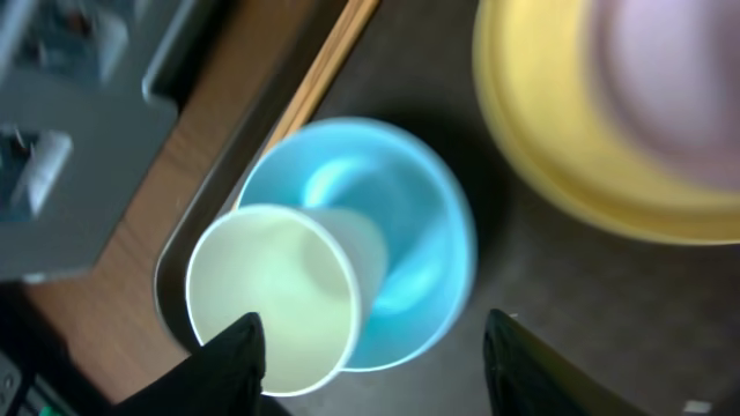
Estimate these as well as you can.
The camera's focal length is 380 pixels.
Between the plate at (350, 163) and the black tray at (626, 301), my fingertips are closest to the plate.
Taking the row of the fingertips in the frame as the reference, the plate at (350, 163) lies above it.
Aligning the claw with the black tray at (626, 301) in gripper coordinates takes 13.1 cm right and 5.1 cm down.
